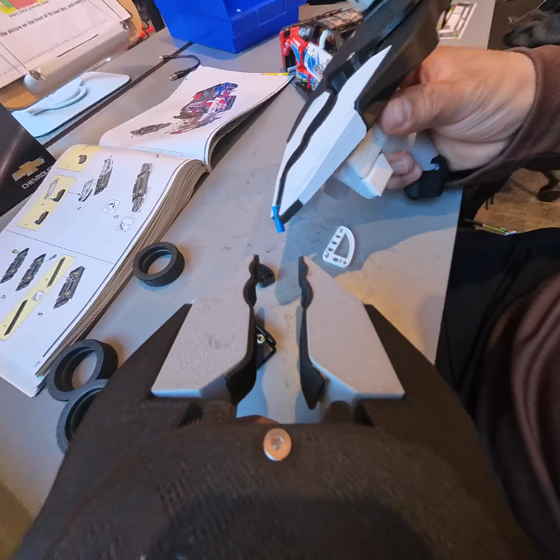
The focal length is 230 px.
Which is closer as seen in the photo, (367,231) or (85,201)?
(367,231)

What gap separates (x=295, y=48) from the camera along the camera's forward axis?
33.8 cm

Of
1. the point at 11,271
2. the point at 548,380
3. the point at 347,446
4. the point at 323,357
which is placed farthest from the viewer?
the point at 11,271

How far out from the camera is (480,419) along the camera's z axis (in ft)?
0.69

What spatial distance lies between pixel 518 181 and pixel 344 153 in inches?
58.13

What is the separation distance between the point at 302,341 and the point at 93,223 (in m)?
0.27

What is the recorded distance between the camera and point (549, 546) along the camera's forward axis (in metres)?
0.15

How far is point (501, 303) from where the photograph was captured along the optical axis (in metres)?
0.24

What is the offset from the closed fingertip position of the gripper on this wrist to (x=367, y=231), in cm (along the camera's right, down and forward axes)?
(8.0, -3.0, 6.2)

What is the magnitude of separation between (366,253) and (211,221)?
0.16 metres

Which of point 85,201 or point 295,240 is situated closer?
point 295,240

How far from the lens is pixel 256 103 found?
1.087 ft

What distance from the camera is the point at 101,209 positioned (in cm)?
24.7

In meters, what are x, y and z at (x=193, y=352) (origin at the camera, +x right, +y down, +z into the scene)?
(-0.027, 0.023, 0.074)

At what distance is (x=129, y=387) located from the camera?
64 millimetres

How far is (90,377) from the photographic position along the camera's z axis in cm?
16.4

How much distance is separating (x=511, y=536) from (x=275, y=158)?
1.036ft

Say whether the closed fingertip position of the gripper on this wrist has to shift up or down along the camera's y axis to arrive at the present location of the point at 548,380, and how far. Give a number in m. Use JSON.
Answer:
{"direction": "down", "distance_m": 0.085}

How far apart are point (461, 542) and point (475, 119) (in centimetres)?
21.0

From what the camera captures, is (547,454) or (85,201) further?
(85,201)

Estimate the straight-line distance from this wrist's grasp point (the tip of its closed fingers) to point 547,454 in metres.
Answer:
0.22

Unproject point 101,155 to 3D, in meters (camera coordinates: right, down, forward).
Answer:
(-0.216, -0.151, 0.285)

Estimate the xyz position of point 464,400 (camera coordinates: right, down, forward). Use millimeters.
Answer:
(178, 116, 227)

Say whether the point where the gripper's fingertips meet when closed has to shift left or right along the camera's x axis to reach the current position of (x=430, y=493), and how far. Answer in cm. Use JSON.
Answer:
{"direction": "right", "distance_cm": 2.8}

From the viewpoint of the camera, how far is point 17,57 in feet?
1.04

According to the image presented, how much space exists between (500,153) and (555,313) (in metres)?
0.13

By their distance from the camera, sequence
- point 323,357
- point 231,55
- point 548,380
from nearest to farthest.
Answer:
point 323,357, point 548,380, point 231,55
